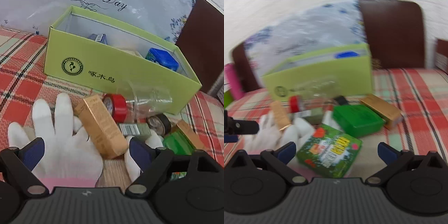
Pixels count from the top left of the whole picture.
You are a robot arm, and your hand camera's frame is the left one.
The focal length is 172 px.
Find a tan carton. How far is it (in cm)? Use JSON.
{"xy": [102, 126], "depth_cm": 19.8}
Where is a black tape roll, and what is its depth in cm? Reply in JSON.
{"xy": [159, 122], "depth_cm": 25.9}
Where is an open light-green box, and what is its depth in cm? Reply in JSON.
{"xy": [112, 71], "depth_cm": 26.6}
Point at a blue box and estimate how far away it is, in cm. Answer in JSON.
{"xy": [162, 58], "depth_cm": 30.5}
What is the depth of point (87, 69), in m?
0.272
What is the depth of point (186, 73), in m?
0.311
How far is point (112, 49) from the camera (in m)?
0.239
